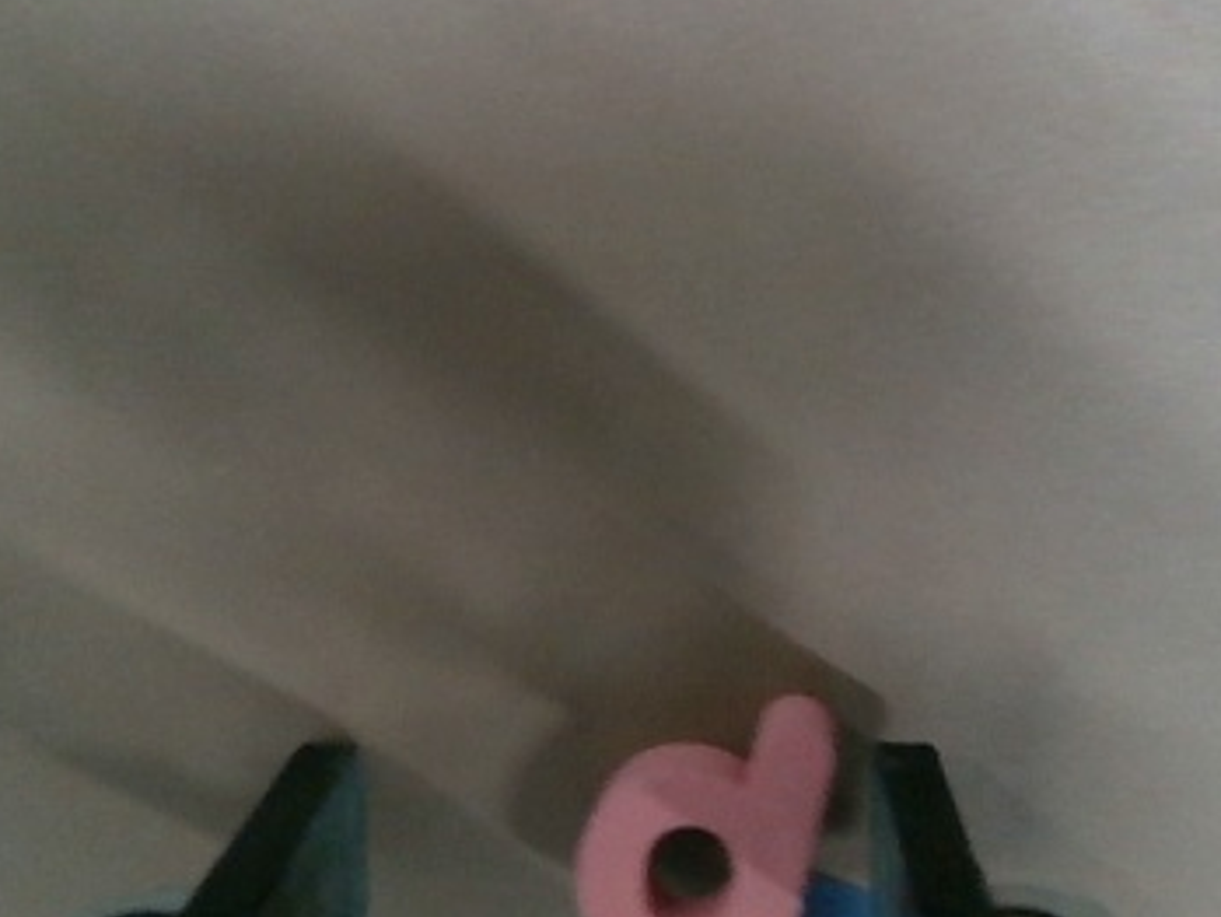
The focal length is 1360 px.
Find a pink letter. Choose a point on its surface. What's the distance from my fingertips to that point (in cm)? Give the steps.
Where the fingertips would meet: at (614, 808), depth ~ 16.4 cm
Pink letter: at (764, 803), depth ~ 14.4 cm
Ahead = object depth - fingertip depth = 14.4 - 16.4 = -2.0 cm
Right of the fingertips ~ 1.7 cm
Down from the fingertips ~ -0.8 cm
Straight-line distance = sqrt(ahead**2 + right**2 + down**2) = sqrt((-2.0)**2 + 1.7**2 + (-0.8)**2) = 2.7 cm
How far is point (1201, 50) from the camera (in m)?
0.132
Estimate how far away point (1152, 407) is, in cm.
14.3
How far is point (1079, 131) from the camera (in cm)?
13.4
